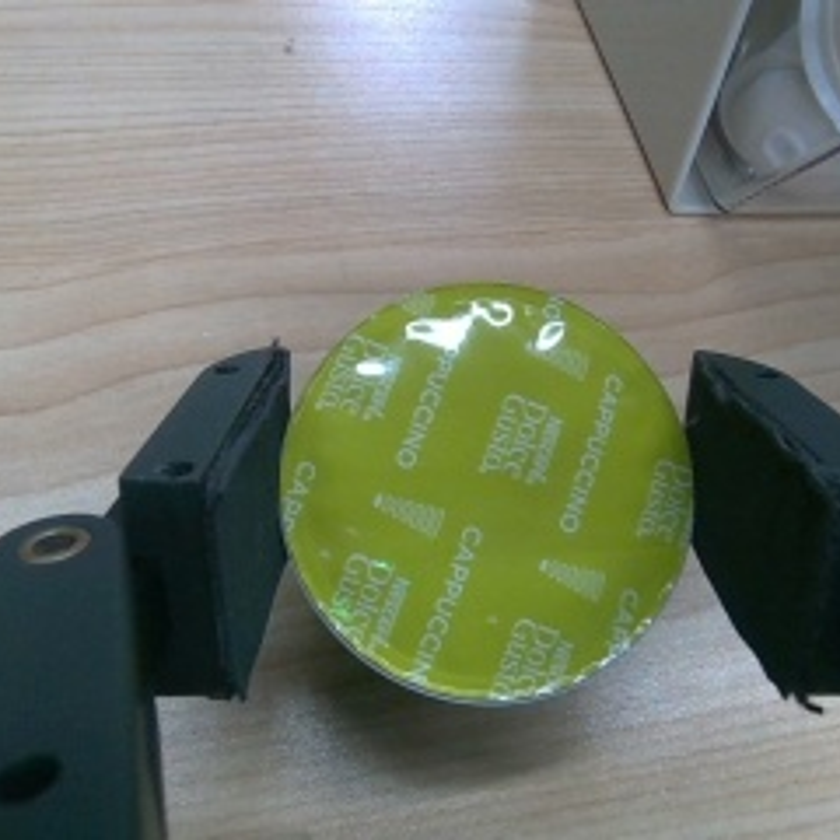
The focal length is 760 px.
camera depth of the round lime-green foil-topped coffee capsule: 8.6 cm
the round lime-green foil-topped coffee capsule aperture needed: 4.8 cm
